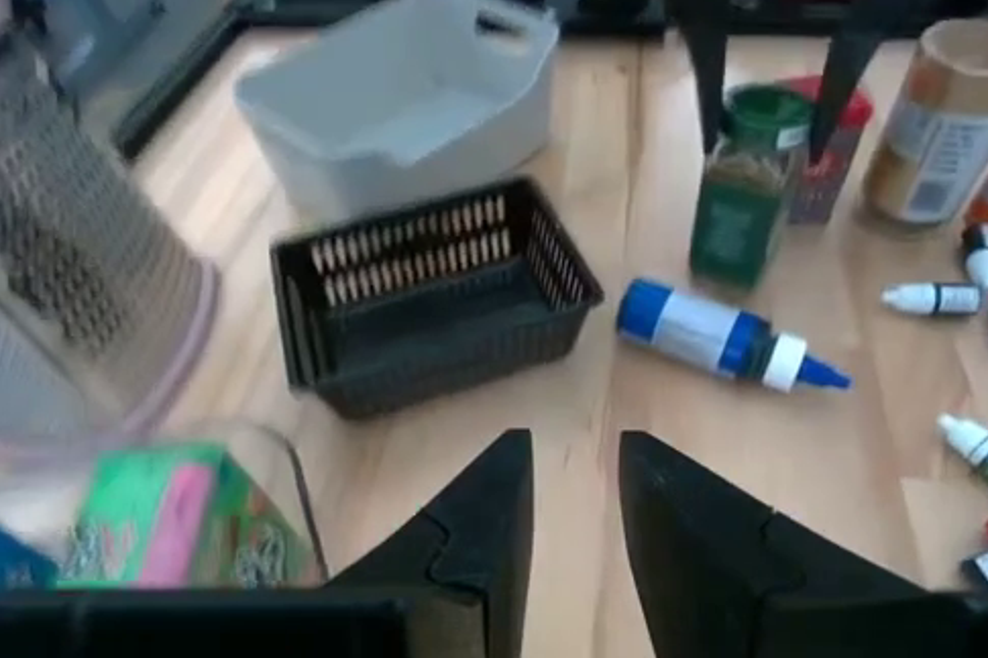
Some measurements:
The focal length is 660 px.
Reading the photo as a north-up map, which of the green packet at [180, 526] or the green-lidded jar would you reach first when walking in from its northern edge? The green-lidded jar.
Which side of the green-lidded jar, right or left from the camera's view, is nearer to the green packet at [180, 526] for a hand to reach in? Left.
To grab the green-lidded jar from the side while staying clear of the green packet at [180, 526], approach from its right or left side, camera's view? Right.
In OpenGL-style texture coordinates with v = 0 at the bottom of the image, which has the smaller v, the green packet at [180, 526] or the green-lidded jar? The green packet.
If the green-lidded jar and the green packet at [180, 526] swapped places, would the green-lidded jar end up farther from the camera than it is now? No.
